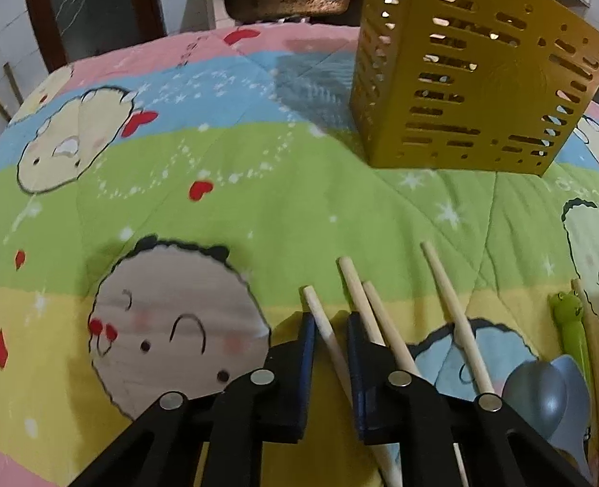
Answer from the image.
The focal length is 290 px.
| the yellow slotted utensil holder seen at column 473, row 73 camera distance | 11 centimetres |
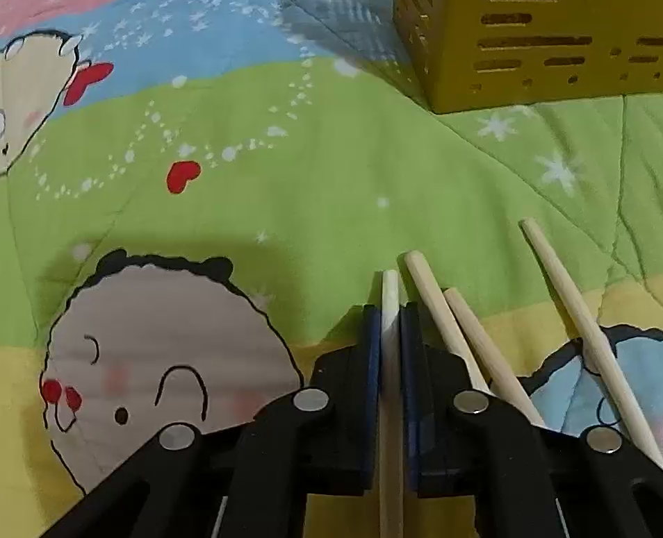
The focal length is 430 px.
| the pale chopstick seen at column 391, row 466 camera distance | 10 centimetres |
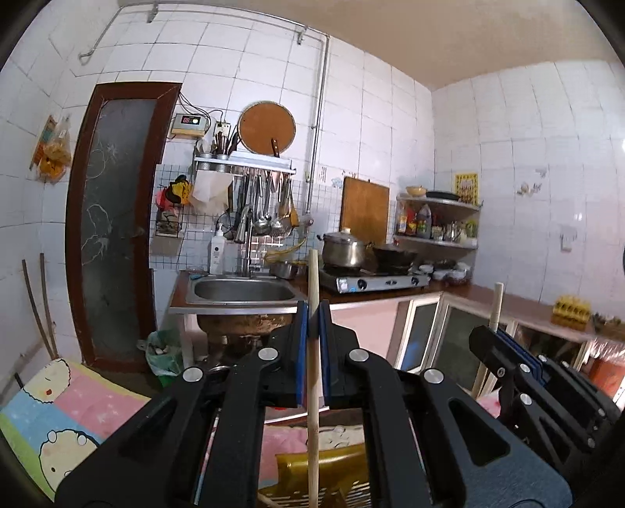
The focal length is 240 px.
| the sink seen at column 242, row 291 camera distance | 105 centimetres |
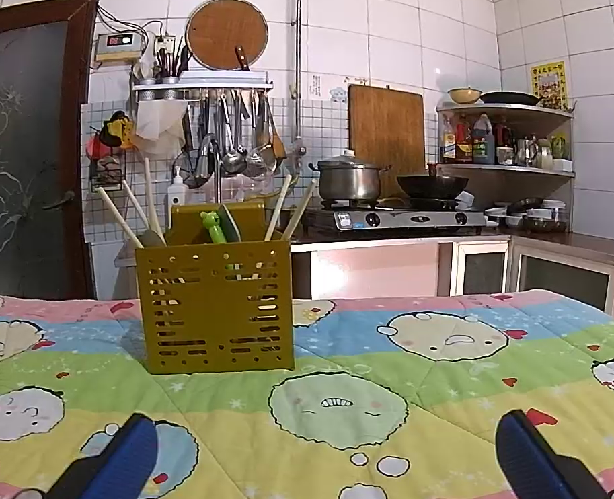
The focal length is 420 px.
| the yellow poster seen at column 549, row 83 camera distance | 191 centimetres |
